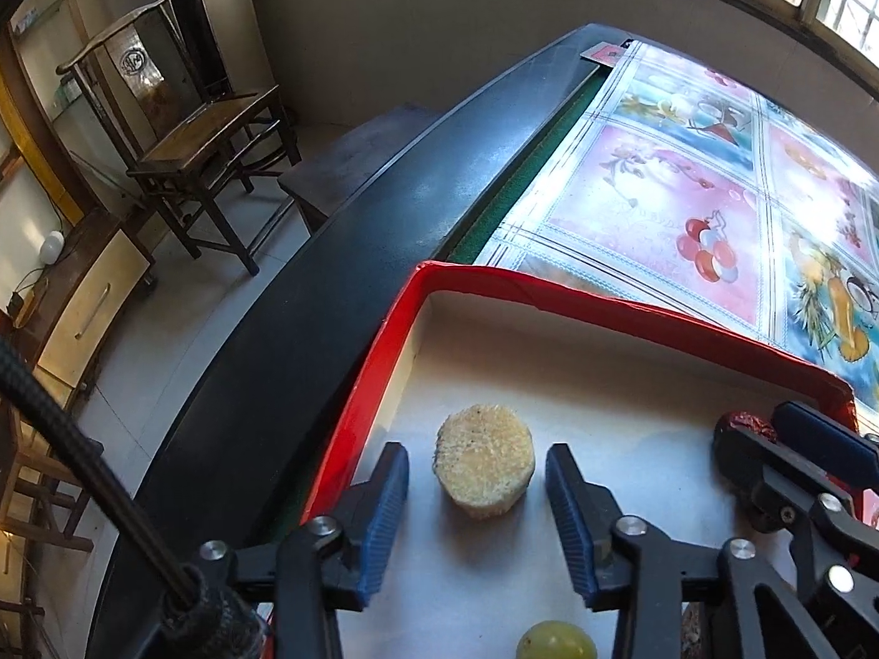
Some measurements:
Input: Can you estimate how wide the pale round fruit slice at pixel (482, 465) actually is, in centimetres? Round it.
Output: It measures about 3 centimetres.
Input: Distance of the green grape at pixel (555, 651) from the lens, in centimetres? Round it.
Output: That's 8 centimetres.
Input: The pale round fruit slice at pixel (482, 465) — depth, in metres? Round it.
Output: Somewhere near 0.10 metres.
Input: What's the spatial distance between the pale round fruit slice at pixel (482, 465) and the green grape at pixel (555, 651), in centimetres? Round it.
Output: I'd say 6 centimetres.
